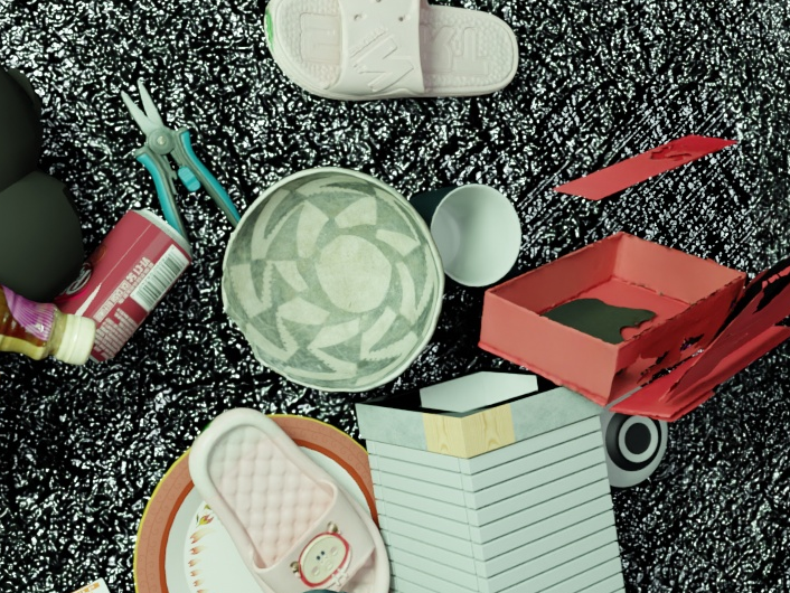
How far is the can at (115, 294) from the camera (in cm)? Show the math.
Opposite edges: (184, 239), (89, 356)
Real size ≈ 11.7 cm
Size in the image = √((184 - 89)² + (356 - 239)²) = 151 px
Focal length ≈ 1030 px
Distance = focal length × real size / size in the image = 1030 × 11.7 / 151 = 79.8 cm
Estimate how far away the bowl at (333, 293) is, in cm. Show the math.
Opposite edges: (333, 167), (333, 392)
Real size ≈ 18.3 cm
Size in the image = 392 - 167 = 225 px
Distance = focal length × real size / size in the image = 1030 × 18.3 / 225 = 83.8 cm
